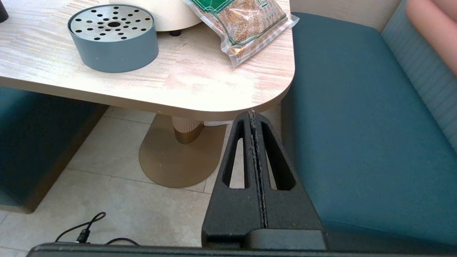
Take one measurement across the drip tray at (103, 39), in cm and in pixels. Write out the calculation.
Actual span ~ 11.3 cm
Edge pixels: (74, 44), (156, 32)
Apparent span = sqrt((156 - 74)**2 + (44 - 32)**2) = 83 px
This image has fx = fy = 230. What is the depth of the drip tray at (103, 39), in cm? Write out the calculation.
Depth = focal length * actual span / apparent span = 230 * 11.3 / 83 = 31.3 cm
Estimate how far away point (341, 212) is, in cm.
55.1
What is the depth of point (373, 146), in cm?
67.9
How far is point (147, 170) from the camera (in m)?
0.975
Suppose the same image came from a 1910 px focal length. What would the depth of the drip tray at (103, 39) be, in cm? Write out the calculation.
Depth = focal length * actual span / apparent span = 1910 * 11.3 / 83 = 260.0 cm
